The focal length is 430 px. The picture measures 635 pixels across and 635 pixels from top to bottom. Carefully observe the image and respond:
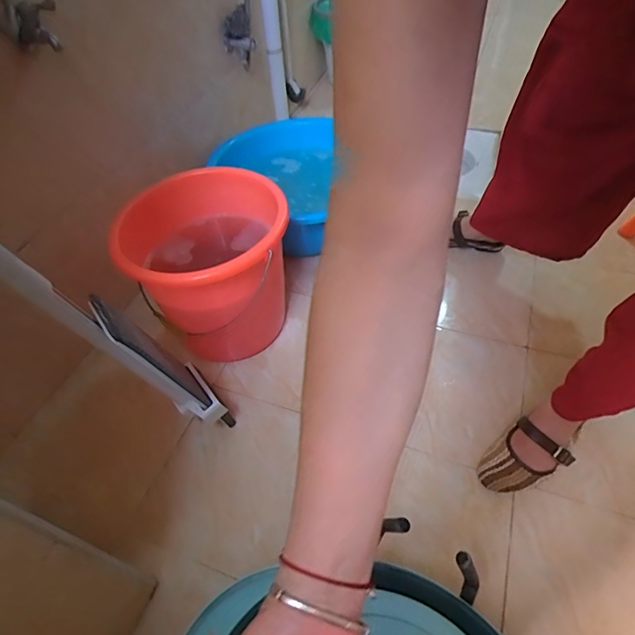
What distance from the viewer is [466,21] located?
0.198 m

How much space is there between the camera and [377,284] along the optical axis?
0.253m

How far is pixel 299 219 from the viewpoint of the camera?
3.589 feet

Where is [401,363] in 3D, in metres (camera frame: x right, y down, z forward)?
(0.050, 0.028, 0.260)

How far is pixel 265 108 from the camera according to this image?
4.695ft

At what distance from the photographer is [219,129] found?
1322 millimetres

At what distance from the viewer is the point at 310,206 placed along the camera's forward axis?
3.810 feet

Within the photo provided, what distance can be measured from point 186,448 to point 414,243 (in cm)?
71.4

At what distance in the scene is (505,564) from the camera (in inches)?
26.30

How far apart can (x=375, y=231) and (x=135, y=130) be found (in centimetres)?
99.6

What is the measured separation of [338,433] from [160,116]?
112.2 centimetres

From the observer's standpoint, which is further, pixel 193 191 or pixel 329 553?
pixel 193 191

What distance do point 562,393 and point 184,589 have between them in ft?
2.199

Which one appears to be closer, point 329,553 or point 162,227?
point 329,553

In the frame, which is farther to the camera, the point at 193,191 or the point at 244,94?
the point at 244,94

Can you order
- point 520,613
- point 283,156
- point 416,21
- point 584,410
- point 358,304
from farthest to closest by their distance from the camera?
point 283,156
point 584,410
point 520,613
point 358,304
point 416,21

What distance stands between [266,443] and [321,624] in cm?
57.1

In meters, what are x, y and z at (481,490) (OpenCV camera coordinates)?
(0.283, 0.299, 0.749)

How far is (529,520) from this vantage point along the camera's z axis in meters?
0.703

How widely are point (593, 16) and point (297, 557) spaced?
643mm

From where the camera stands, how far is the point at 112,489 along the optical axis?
78.6 centimetres

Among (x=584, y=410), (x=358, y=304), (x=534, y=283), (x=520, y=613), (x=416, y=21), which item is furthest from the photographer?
(x=534, y=283)

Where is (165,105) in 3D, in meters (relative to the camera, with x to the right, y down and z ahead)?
(-0.396, -0.554, 1.131)
